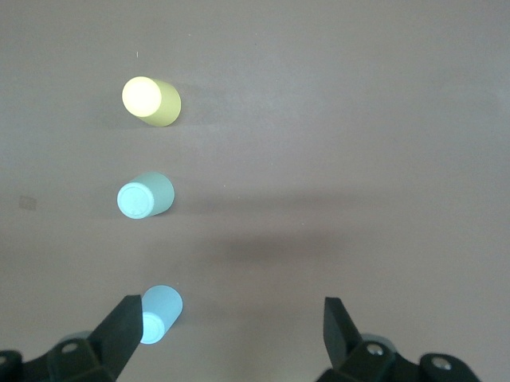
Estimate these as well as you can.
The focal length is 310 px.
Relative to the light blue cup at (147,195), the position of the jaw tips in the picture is lower.
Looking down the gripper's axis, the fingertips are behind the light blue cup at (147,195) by 30.1 centimeters.
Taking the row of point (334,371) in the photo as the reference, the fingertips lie above it.
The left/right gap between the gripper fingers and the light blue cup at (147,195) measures 14.9 centimeters to the left.
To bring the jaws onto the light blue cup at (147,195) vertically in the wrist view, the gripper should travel 2.1 centimeters up.
